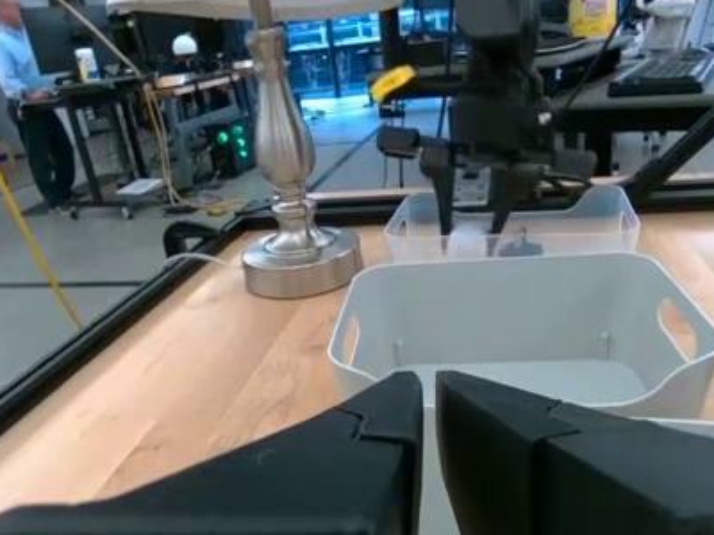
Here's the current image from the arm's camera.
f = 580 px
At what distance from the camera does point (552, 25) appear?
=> 1.426 m
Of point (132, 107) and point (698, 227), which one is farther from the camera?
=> point (132, 107)
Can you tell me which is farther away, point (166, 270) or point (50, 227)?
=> point (50, 227)
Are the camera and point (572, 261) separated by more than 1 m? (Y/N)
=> N
